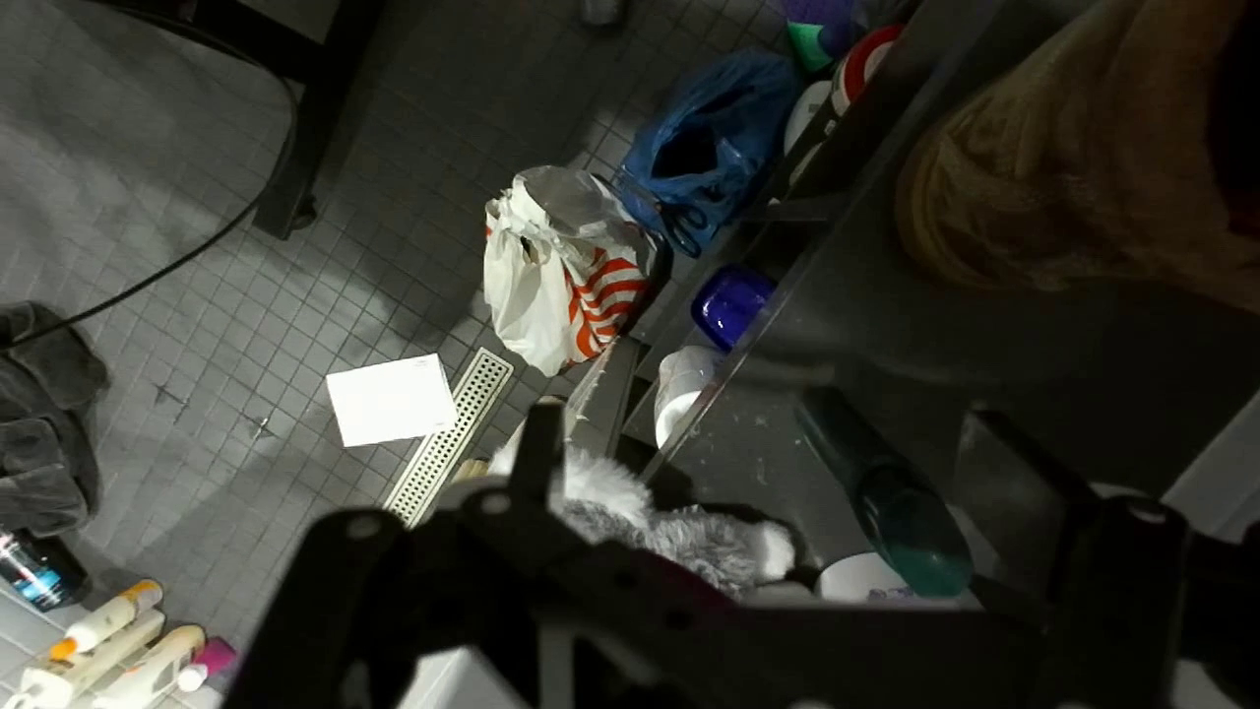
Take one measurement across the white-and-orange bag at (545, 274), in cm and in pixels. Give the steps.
Actual size ≈ 28.0 cm
Edges: (493, 326), (619, 204)
Size in the image = √((619 − 493)² + (326 − 204)²) = 175 px
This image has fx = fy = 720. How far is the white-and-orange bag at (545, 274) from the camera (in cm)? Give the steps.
Depth = focal length × actual size ÷ size in the image = 720 × 28.0 ÷ 175 = 115.2 cm
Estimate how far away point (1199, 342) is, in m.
0.334
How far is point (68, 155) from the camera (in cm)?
125.8
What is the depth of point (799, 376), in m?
0.353
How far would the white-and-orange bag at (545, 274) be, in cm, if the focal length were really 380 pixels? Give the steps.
Depth = focal length × actual size ÷ size in the image = 380 × 28.0 ÷ 175 = 60.8 cm
